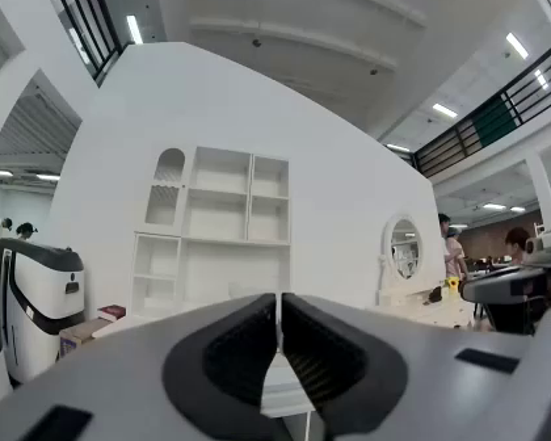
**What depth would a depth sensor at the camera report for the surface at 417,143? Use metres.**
5.81

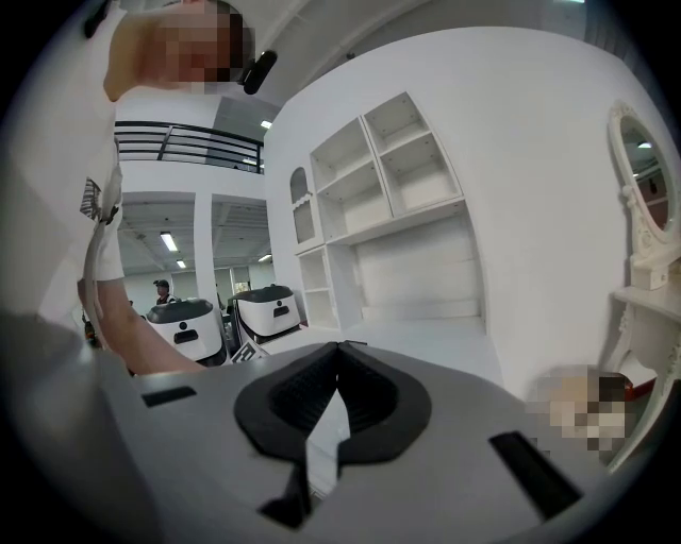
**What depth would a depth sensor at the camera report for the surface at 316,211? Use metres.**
0.90

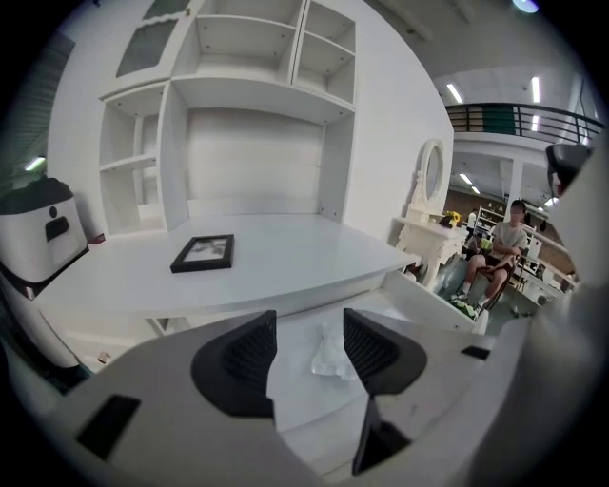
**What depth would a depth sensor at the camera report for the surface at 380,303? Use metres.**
0.35

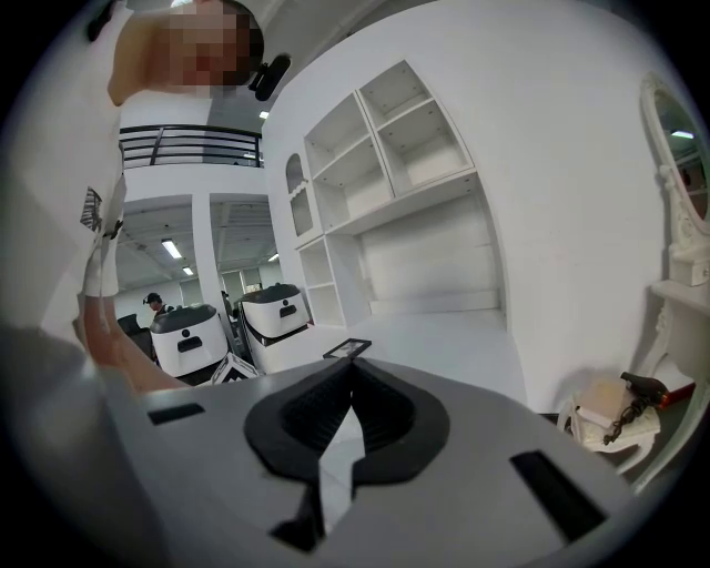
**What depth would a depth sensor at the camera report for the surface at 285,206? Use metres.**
1.63

